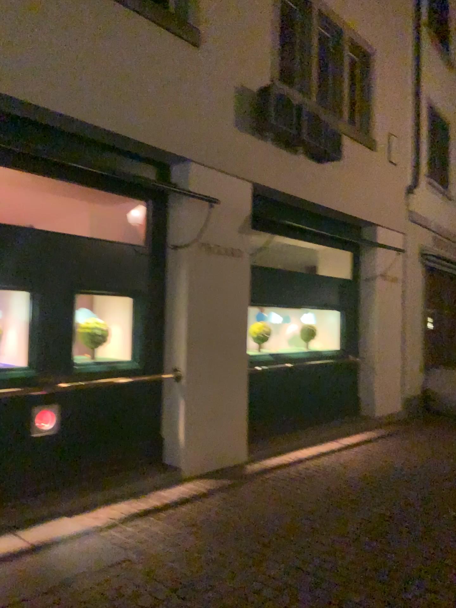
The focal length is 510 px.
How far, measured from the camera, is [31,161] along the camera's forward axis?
4.05 m

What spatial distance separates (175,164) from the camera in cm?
474

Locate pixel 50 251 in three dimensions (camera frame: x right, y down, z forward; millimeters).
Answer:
(-1475, -380, 4223)

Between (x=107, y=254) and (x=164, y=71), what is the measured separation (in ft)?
5.91

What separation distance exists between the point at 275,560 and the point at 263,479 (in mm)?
1585

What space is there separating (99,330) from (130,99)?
208 centimetres

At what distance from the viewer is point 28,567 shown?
3.06 m

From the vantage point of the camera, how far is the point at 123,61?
4.40 metres

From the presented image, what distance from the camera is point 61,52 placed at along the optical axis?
3930mm

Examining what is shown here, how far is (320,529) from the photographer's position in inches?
154

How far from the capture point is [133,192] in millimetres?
4691

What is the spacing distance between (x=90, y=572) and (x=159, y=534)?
0.68 m

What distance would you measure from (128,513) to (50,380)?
1.25 metres

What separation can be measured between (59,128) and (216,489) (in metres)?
3.39

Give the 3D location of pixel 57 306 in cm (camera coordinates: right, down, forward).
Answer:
(-143, 8, 428)

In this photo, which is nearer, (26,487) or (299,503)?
(26,487)

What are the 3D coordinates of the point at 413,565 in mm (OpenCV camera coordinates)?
(1253, 1802, 3414)

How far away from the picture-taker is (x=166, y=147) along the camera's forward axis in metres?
4.73

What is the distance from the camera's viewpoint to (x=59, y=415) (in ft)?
14.1
